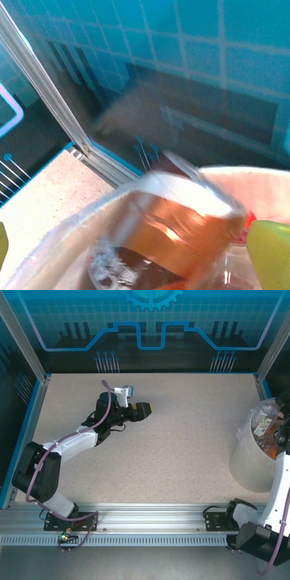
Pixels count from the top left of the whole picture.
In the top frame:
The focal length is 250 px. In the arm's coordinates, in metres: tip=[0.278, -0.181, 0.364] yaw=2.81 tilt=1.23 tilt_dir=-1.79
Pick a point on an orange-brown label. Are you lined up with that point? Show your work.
Orange-brown label: pixel (184, 230)
Going straight down, the gripper lands at: (151, 265)
Gap right in the image ≈ 0.019 m
Gap up in the image ≈ 0.014 m
Image right, in the arm's axes = (cos(yaw), sin(yaw)) = (cos(2.81), sin(2.81)) = (-0.946, 0.326)
Image up, in the arm's axes = (-sin(yaw), cos(yaw)) = (-0.326, -0.946)
Move = gap right × image right + gap up × image up = 0.019 × (-0.946, 0.326) + 0.014 × (-0.326, -0.946) = (-0.023, -0.007) m
Goal = tip + move = (0.278, -0.181) + (-0.023, -0.007) = (0.255, -0.188) m
Distance to move = √((-0.023)² + (-0.007)²) = 0.024 m
Lined up (within 0.02 m)? 0.024 ≥ 0.02, so no
